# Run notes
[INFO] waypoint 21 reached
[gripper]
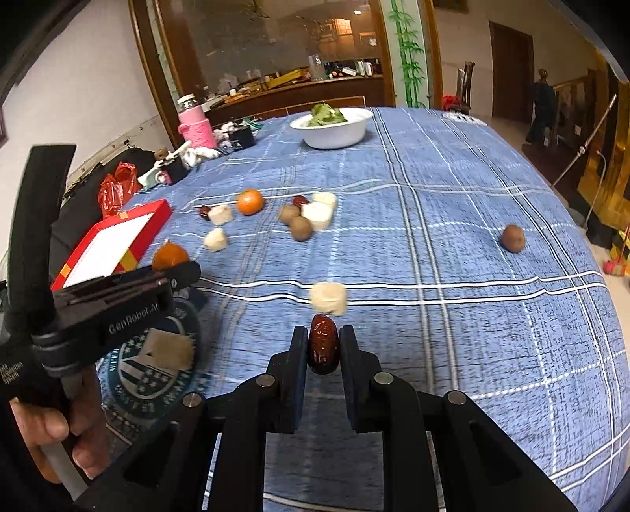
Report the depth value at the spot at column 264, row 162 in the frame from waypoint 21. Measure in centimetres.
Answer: 39.1 centimetres
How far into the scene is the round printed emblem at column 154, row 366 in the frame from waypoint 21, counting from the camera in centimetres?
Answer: 15.9 centimetres
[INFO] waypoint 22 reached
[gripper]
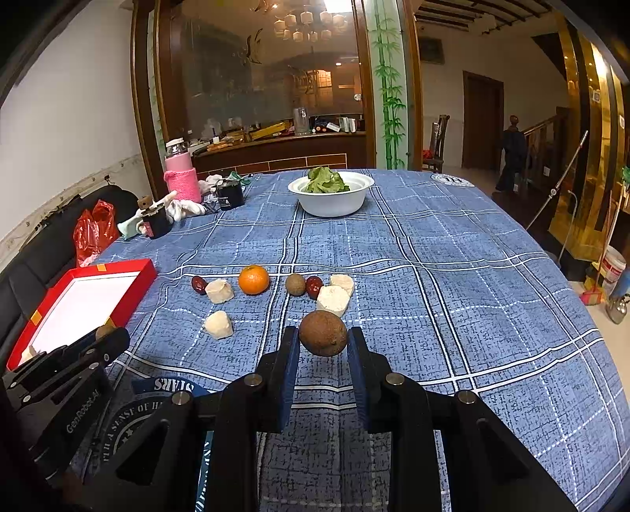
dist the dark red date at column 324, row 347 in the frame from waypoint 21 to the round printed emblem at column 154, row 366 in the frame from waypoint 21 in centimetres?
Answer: 16.0 centimetres
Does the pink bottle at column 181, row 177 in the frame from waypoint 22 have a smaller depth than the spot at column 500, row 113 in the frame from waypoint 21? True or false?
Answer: true
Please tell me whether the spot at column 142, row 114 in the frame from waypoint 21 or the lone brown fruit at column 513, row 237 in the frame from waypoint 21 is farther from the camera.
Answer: the spot at column 142, row 114 in the frame from waypoint 21
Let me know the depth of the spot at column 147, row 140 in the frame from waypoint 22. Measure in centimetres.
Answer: 118.7 centimetres
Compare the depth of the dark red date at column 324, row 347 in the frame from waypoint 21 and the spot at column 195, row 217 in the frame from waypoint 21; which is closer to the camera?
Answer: the dark red date at column 324, row 347 in the frame from waypoint 21
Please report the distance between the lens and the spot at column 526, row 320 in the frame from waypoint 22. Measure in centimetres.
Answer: 17.6 centimetres
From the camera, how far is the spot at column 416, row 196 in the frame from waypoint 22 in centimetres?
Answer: 45.4 centimetres
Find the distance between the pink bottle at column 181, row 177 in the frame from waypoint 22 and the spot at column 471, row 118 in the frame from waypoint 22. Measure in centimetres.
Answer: 505.1 centimetres
